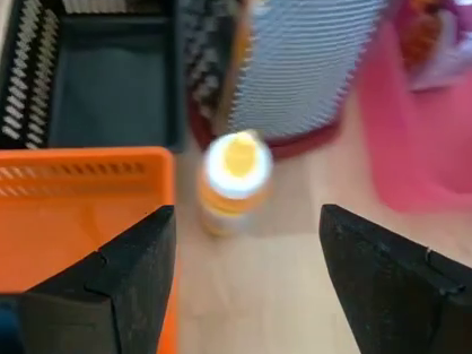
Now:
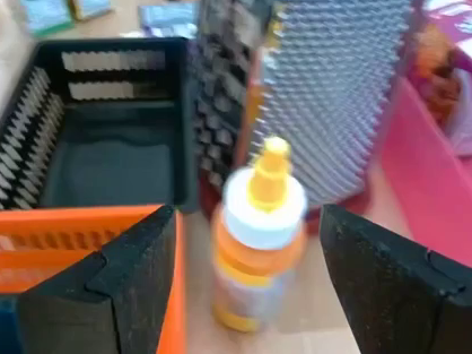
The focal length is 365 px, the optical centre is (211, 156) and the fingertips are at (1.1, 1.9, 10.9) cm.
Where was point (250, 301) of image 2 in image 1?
[225, 223]
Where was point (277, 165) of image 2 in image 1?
[249, 149]
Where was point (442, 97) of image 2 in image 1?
[424, 34]
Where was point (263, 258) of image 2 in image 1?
[236, 203]
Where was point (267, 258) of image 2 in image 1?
[238, 203]
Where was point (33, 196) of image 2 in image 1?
[42, 119]
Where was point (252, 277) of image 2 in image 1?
[227, 212]
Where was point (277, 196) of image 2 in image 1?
[246, 168]
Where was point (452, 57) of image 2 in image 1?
out of view
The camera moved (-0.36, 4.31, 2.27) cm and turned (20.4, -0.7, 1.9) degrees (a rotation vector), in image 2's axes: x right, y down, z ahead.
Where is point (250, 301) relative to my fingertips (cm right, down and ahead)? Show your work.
In image 1: (225, 223)
Lens distortion: small
Without the rotation = (225, 223) rotated by (-20.4, 0.7, -1.9) degrees = (237, 373)
Shift in y = 373 − 301 = 72 px
Pixels from centre = 373 − 156 = 217 px
Depth = (focal length × move down − pixels from centre × move ahead) ÷ shift = (365 × 4.31 − 217 × 2.27) ÷ 72 = (1573.15 − 492.59) ÷ 72 = 1080.56 ÷ 72 = 15.0 cm
Right of the camera = (x − centre x) × depth ÷ focal length = (250 − 211) × 15.0 ÷ 365 = 1.6 cm
Down from the camera = (y − centre y) × depth ÷ focal length = (301 − 156) × 15.0 ÷ 365 = 6.0 cm
Offset = (right, down, depth) − fingertips = (1.6, 6.0, 15.0) − (1.1, 1.9, 10.9) = (0.5, 4.1, 4.1) cm
Would the fingertips close on that exact spot? no
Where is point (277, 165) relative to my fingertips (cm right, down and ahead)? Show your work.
In image 1: (249, 149)
Lens distortion: small
Without the rotation = (249, 149) rotated by (-20.4, 0.7, -1.9) degrees = (258, 282)
Shift in y = 282 − 165 = 117 px
Pixels from centre = 282 − 156 = 126 px
Depth = (focal length × move down − pixels from centre × move ahead) ÷ shift = (365 × 4.31 − 126 × 2.27) ÷ 117 = (1573.15 − 286.02) ÷ 117 = 1287.13 ÷ 117 = 11.0 cm
Right of the camera = (x − centre x) × depth ÷ focal length = (277 − 211) × 11.0 ÷ 365 = 2.0 cm
Down from the camera = (y − centre y) × depth ÷ focal length = (165 − 156) × 11.0 ÷ 365 = 0.3 cm
Offset = (right, down, depth) − fingertips = (2.0, 0.3, 11.0) − (1.1, 1.9, 10.9) = (0.9, -1.6, 0.1) cm
Would the fingertips close on that exact spot? maybe
